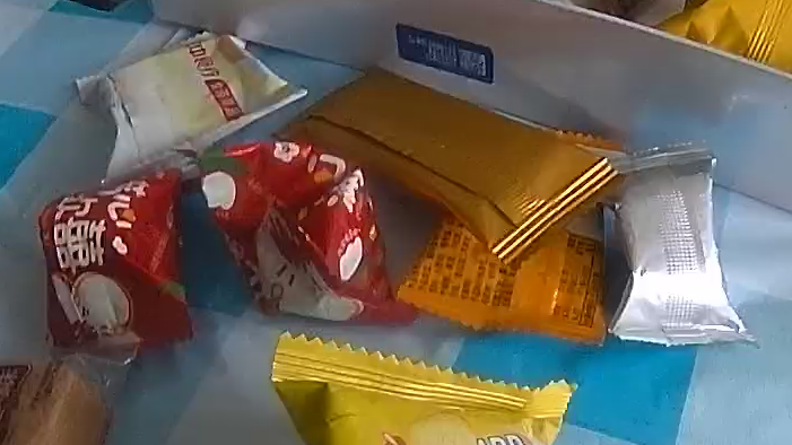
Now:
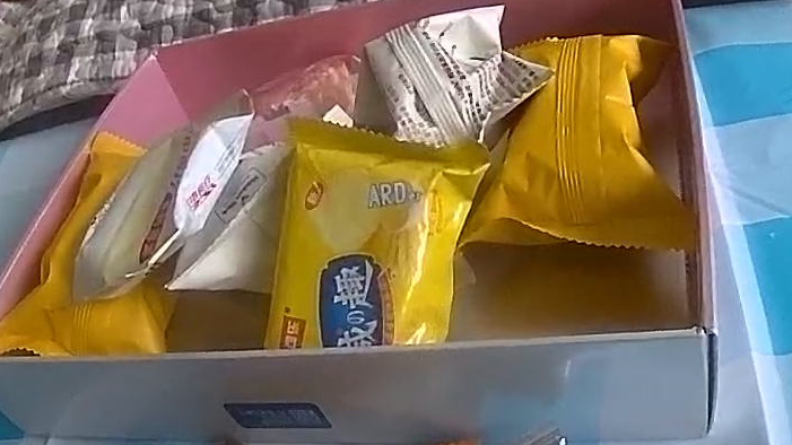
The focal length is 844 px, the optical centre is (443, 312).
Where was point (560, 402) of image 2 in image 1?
[718, 129]
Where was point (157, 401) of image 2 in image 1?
[326, 5]
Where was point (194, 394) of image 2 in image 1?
[368, 5]
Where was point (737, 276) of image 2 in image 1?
out of view
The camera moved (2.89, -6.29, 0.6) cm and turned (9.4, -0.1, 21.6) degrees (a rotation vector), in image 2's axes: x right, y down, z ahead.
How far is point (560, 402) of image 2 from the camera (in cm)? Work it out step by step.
Same point in image 1: (718, 129)
Lens distortion: too large to triangulate
Estimated depth ≈ 22.1 cm
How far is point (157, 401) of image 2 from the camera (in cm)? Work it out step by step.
Same point in image 1: (326, 5)
Lens distortion: too large to triangulate
Estimated depth ≈ 25.5 cm
